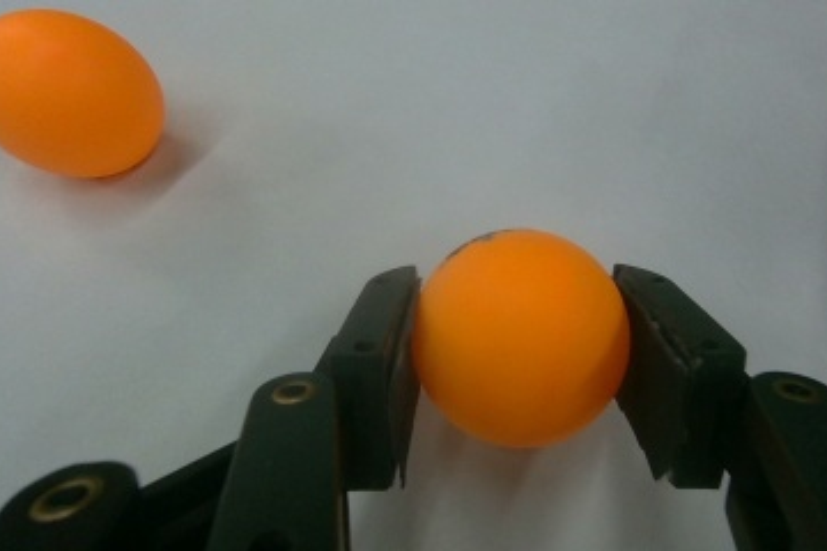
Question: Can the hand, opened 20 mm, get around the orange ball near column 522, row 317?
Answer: no

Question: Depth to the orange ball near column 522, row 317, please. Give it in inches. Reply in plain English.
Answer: Looking through the camera, the orange ball near column 522, row 317 is about 2.6 in away.

